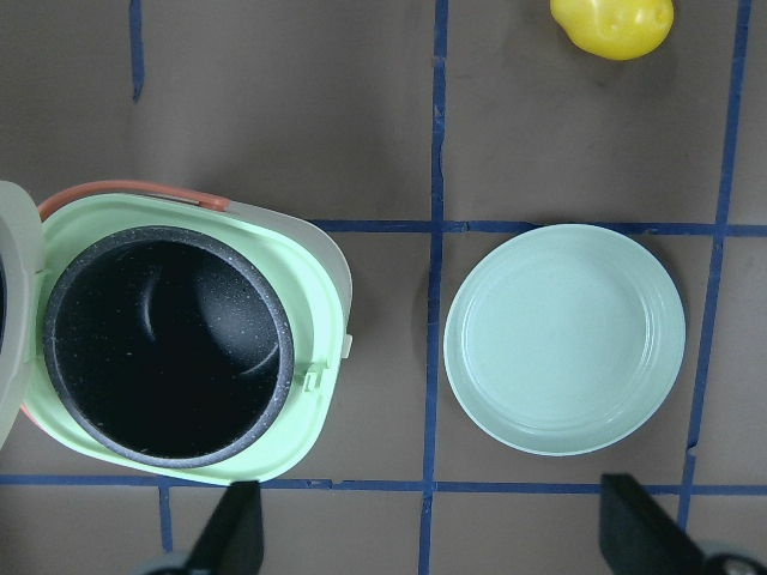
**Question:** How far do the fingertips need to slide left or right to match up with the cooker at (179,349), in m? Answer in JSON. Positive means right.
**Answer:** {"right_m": -0.168}

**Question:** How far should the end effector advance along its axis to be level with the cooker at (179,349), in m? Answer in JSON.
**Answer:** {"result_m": 0.255}

